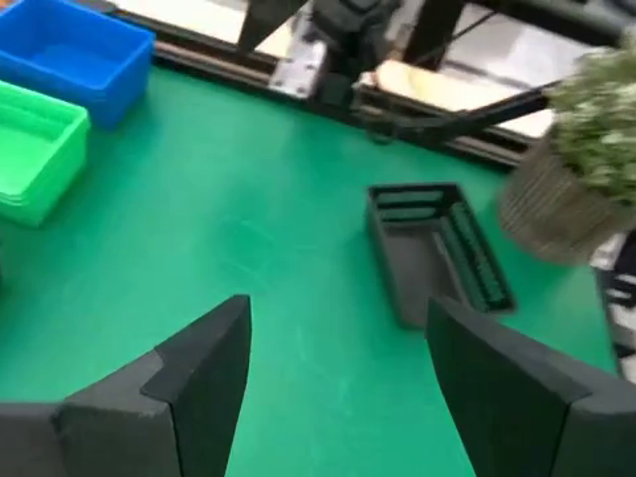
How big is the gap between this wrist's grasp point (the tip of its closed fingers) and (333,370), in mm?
294

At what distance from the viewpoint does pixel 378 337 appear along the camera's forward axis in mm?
414

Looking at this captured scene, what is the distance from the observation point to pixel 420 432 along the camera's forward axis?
1.224 feet

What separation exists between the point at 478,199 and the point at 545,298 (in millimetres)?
142

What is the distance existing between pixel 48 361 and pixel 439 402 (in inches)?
13.29

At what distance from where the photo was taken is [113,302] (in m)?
0.38

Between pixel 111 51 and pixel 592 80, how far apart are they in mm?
525

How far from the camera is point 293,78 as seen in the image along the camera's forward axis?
0.57 m

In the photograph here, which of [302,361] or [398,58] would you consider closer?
[302,361]

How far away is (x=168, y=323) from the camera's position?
0.38m

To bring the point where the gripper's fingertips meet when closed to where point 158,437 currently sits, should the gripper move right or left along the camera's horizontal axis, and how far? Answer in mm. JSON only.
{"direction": "left", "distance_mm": 26}

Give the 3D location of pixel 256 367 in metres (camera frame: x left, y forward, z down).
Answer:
(0.054, 0.372, 0.113)

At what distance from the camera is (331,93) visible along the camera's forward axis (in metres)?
0.55

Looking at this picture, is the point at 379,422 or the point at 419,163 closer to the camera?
the point at 379,422

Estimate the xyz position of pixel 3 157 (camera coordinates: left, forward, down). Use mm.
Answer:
(318, 416, -82)

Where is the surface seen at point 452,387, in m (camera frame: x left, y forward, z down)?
(-0.029, 0.093, 0.032)

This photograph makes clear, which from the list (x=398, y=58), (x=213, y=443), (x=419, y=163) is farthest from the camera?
(x=398, y=58)

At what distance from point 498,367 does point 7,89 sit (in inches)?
19.10

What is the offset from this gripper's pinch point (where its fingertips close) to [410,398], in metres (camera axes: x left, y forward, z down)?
(-0.077, 0.278, 0.124)

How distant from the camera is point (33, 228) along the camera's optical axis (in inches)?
15.61

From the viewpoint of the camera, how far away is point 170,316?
380 mm

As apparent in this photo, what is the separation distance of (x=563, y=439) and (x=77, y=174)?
0.48 m

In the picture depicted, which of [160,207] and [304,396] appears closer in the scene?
[304,396]

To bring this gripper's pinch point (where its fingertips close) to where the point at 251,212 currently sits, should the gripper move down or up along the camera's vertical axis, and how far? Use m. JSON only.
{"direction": "up", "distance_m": 0.048}

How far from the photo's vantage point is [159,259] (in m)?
0.41

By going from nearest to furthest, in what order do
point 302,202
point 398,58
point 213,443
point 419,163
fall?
point 213,443
point 302,202
point 419,163
point 398,58

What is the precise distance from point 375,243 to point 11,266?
348 millimetres
